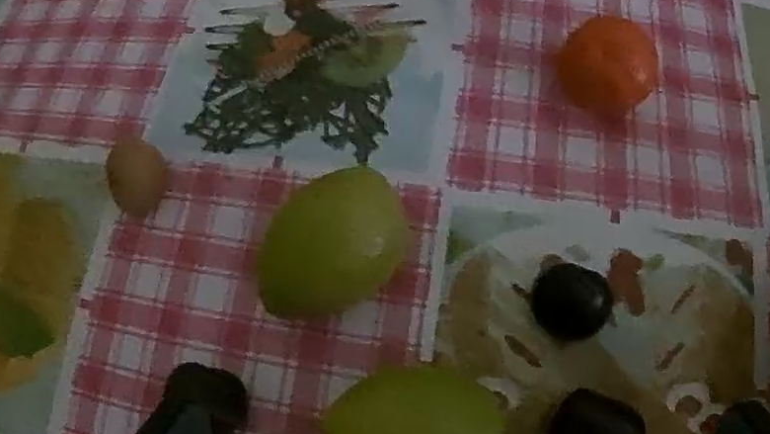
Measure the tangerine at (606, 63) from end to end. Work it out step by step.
Actual size ≈ 3.5 cm
Edge pixels: (574, 31), (642, 99)
Apparent size = √((642 − 574)² + (99 − 31)²) = 96 px
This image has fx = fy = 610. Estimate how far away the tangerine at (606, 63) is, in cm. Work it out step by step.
Distance = focal length × actual size ÷ apparent size = 610 × 3.5 ÷ 96 = 22.2 cm
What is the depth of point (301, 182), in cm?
21.2
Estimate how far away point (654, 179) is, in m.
0.217
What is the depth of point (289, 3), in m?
0.244
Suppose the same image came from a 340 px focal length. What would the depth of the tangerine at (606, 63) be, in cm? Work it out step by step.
Distance = focal length × actual size ÷ apparent size = 340 × 3.5 ÷ 96 = 12.4 cm
